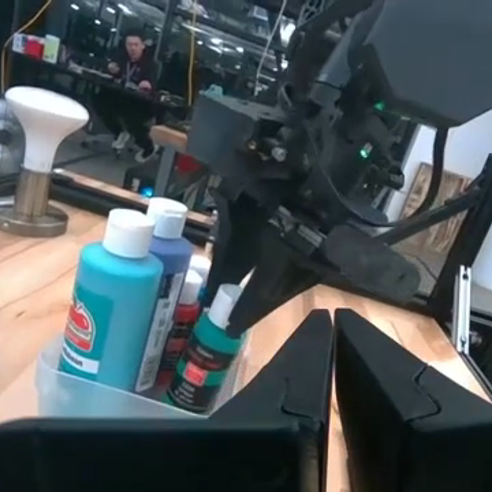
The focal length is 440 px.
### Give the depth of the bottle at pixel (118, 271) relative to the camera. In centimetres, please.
Maybe 25.9 centimeters.

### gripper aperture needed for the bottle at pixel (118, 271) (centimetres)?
Close to 4.7 centimeters.

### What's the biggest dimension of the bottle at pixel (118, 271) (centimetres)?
About 11.1 centimeters.

